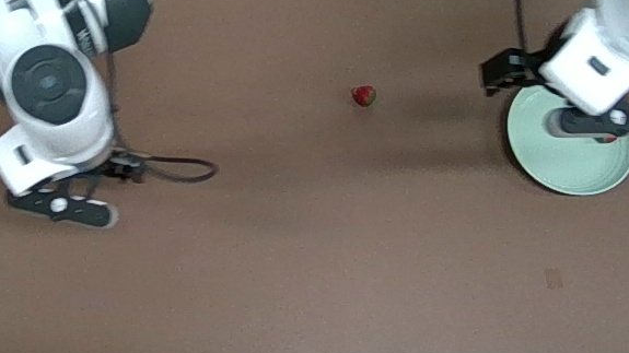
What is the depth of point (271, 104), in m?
1.128
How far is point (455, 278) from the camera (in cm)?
104.1
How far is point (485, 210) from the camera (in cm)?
107.3
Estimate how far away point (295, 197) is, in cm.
108.1
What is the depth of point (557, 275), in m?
1.042
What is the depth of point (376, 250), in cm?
105.4
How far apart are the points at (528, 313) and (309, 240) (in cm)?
32.8
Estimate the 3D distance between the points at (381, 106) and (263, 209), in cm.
25.1
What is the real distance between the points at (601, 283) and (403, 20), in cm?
49.5
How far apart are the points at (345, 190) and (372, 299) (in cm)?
16.6
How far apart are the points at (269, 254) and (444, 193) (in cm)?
28.2
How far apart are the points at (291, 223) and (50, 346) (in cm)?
39.0
